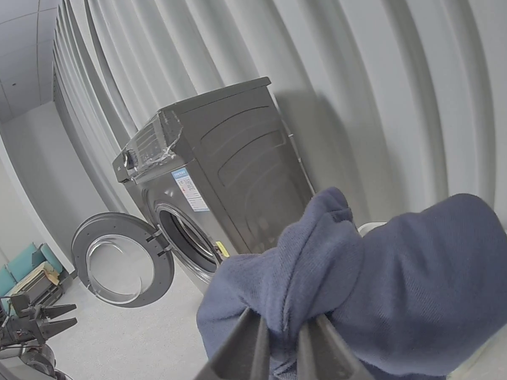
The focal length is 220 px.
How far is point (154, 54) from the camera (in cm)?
101.2
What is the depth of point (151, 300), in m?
0.821
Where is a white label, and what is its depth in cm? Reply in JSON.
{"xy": [181, 176], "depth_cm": 46.4}
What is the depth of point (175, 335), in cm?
89.4
